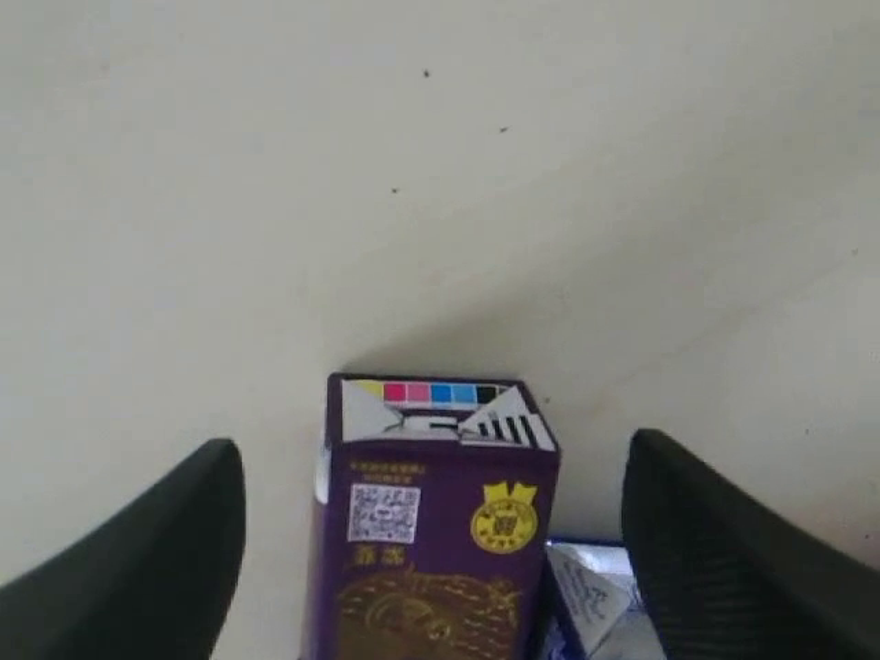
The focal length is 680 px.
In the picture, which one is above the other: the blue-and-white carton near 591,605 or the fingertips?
In the picture, the fingertips are above the blue-and-white carton near 591,605.
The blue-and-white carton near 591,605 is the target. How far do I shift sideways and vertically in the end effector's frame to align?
The alignment correction needed for the blue-and-white carton near 591,605 in the tool frame is 3.6 cm to the right and 5.0 cm down.
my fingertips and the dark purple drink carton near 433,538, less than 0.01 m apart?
no
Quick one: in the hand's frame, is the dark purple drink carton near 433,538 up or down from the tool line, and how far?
The up/down move of the end effector in its own frame that lines it up with the dark purple drink carton near 433,538 is 2.3 cm down.
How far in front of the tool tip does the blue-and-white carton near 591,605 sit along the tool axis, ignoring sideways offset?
The blue-and-white carton near 591,605: 2.2 cm.
